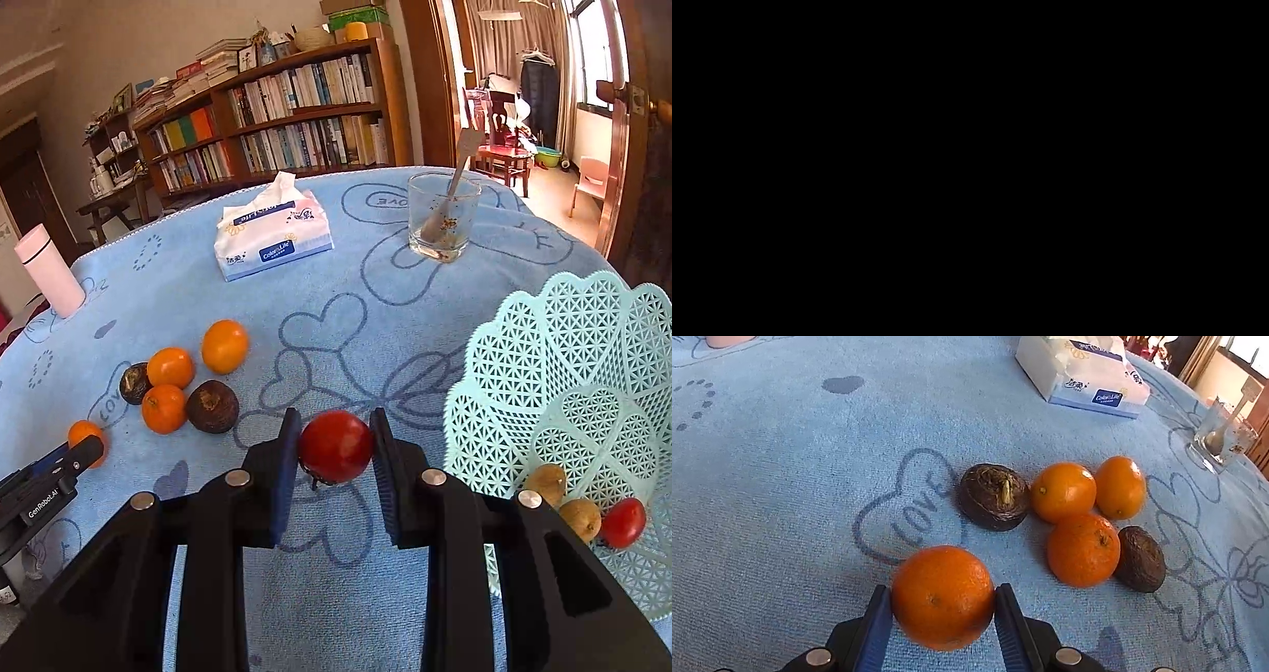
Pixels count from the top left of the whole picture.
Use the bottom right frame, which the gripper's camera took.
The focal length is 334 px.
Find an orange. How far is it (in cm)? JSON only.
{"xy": [944, 597], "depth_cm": 10.8}
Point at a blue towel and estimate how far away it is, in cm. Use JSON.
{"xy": [756, 485], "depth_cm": 16.0}
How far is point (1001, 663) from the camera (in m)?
0.130
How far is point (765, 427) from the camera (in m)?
0.188
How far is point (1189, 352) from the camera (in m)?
3.121
